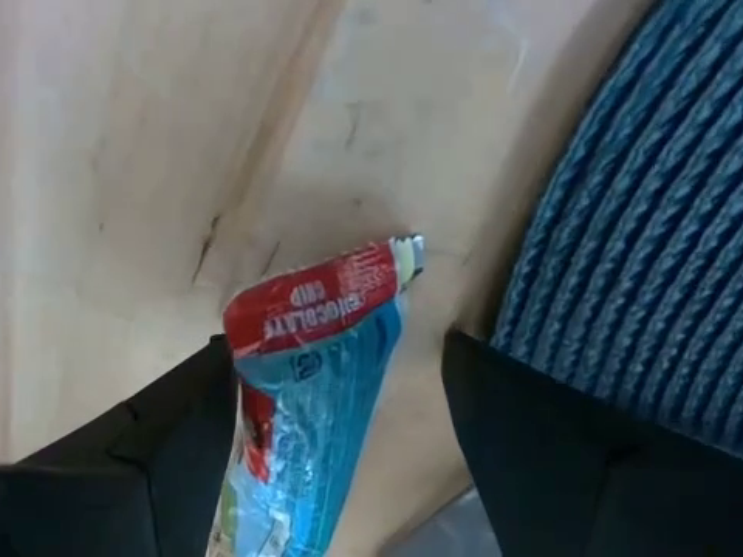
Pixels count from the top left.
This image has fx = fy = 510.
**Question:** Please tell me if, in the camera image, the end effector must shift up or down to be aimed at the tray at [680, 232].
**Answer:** The gripper should go up.

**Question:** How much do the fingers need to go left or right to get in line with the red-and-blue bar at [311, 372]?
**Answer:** 0.009 meters left to line up with the red-and-blue bar at [311, 372].

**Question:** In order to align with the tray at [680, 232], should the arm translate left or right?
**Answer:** I'm going with right.

